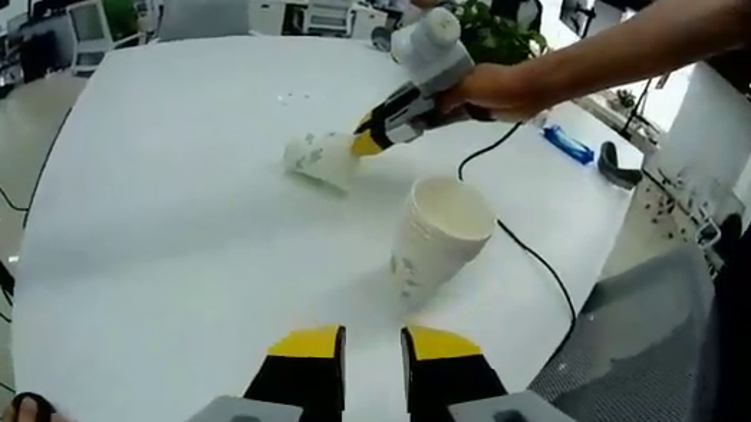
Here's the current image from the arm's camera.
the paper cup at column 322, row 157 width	59 mm.
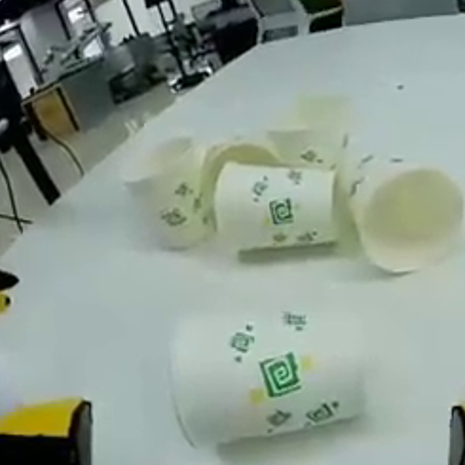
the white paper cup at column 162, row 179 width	60 mm.
